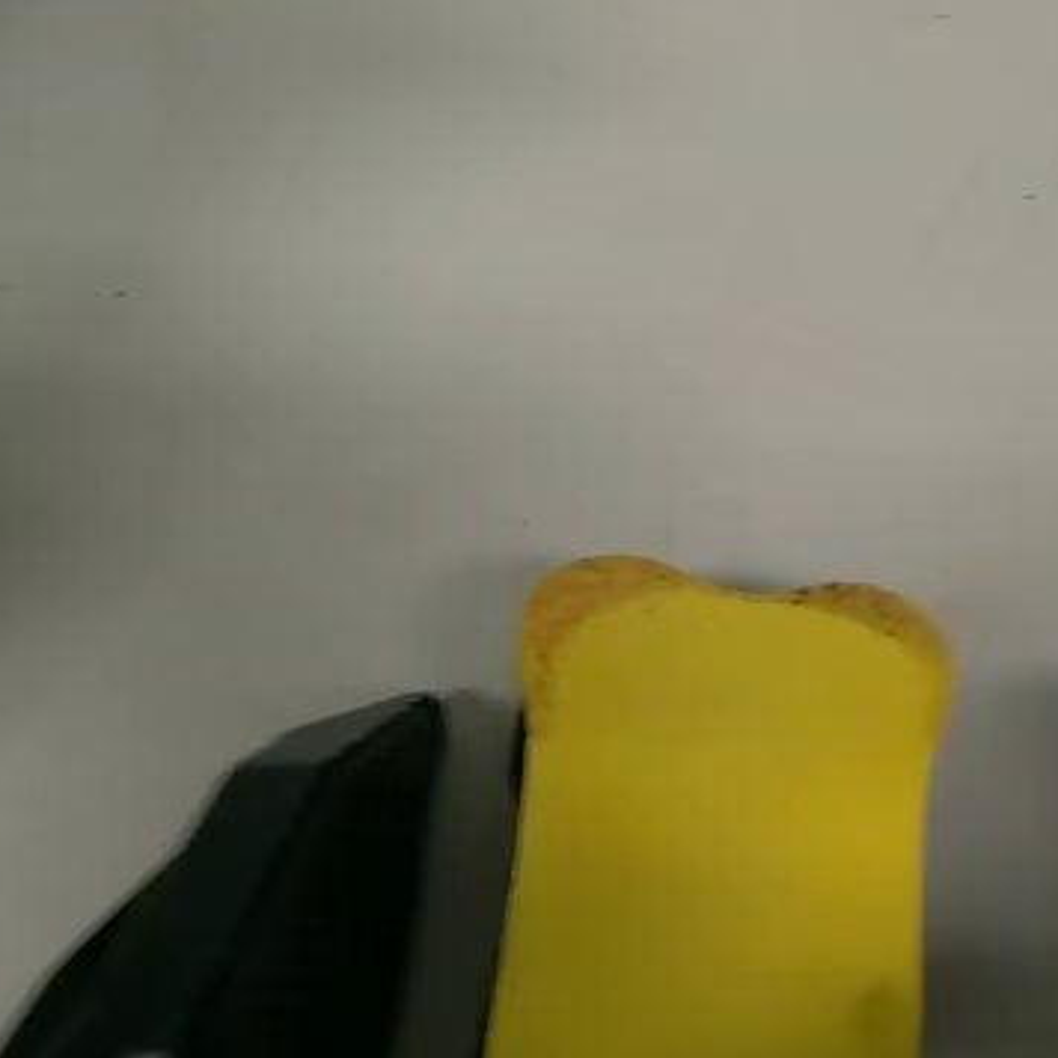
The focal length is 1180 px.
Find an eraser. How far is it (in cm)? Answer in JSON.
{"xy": [708, 961], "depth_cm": 8.4}
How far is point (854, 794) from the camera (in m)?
0.092
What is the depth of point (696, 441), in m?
0.120
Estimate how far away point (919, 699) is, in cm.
9.6
